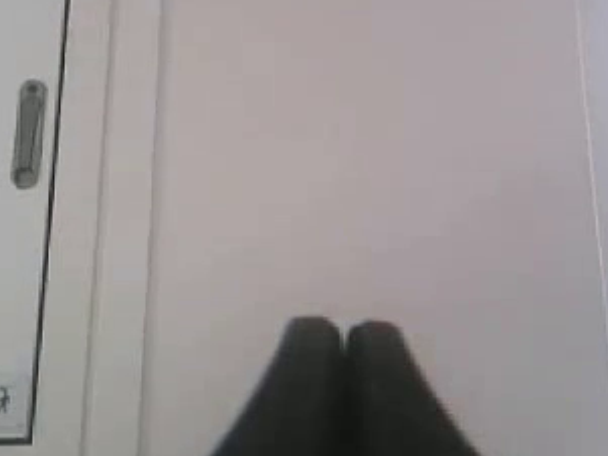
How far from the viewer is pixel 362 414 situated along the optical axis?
9.6 cm

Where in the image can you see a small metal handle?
(25, 134)

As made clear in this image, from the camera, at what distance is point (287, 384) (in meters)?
0.100

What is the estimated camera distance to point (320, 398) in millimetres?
97

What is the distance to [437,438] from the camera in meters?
0.090
